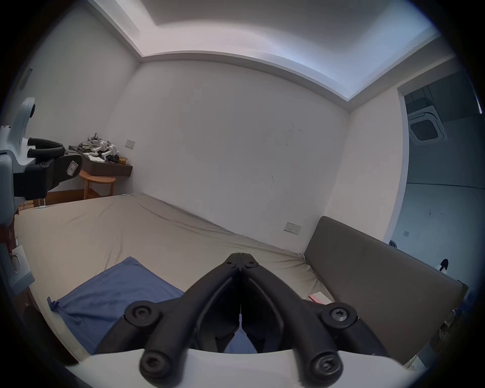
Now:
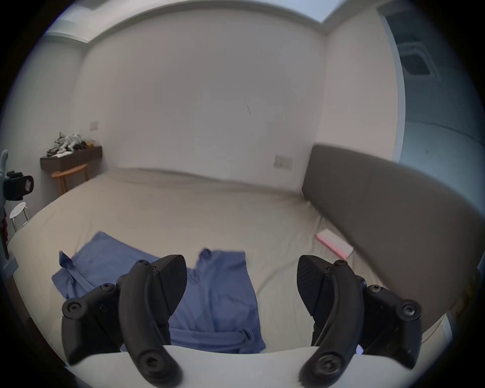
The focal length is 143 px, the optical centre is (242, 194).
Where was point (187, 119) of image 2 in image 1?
[218, 173]
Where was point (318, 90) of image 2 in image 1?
[333, 166]
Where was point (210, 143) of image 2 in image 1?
[233, 199]
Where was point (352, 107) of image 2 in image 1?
[359, 188]
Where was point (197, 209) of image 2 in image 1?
[217, 259]
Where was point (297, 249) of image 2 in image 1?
hidden
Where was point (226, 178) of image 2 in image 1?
[240, 232]
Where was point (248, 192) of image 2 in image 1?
[258, 250]
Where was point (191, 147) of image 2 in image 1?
[216, 199]
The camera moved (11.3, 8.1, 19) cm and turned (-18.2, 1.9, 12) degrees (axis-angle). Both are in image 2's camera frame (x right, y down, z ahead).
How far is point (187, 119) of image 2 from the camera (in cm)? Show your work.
Same point in image 1: (218, 173)
Lens distortion: too large to triangulate
Depth by eye: about 108.6 cm
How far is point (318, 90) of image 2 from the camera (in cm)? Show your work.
Same point in image 1: (333, 166)
Lens distortion: too large to triangulate
Depth by eye: about 101.8 cm
